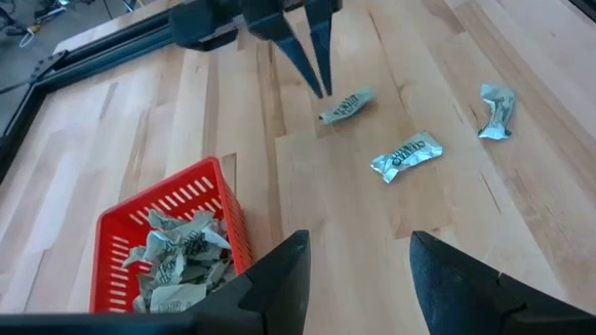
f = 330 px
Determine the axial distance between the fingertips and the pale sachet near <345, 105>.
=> Approx. 23.6 centimetres.
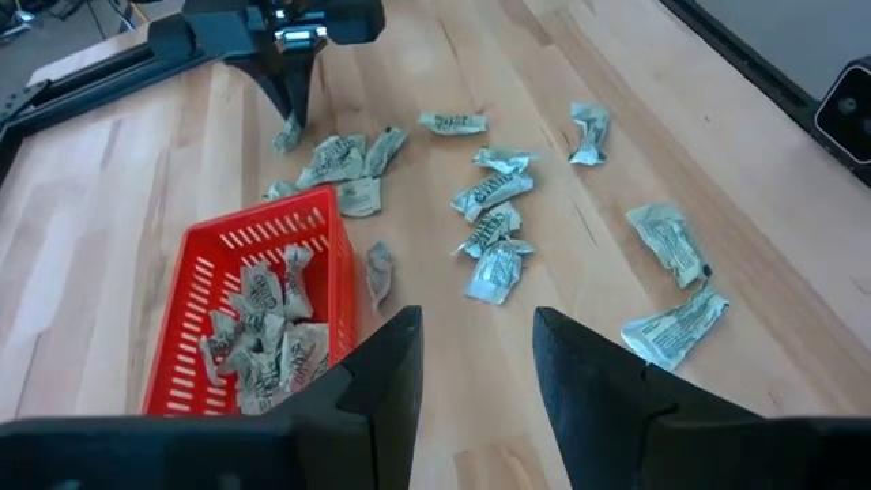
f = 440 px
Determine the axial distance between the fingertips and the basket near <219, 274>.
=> Approx. 18.9 centimetres.
